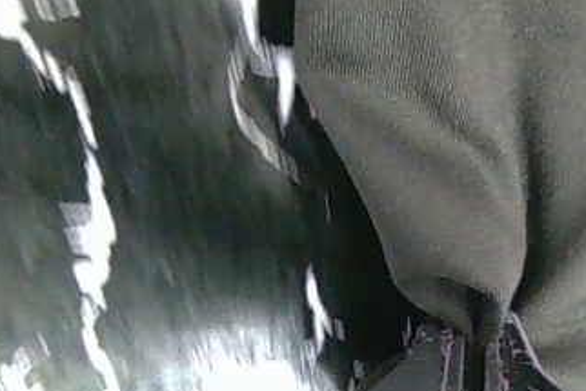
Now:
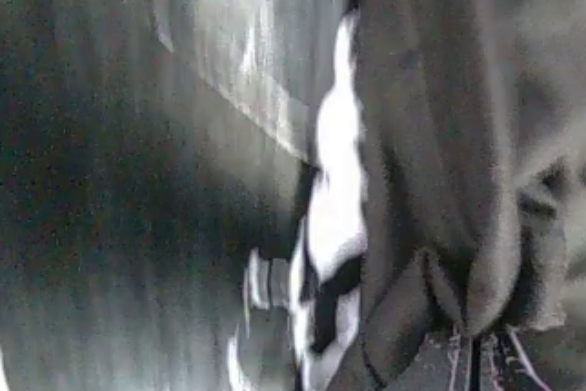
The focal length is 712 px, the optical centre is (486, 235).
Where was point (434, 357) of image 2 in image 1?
on the gripper
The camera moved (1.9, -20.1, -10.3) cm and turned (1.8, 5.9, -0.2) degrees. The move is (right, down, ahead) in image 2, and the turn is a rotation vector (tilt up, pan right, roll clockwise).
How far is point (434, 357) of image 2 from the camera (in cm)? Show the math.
Same point in image 1: it moves with the camera, so can't triangulate
Estimated depth ≈ 11.2 cm
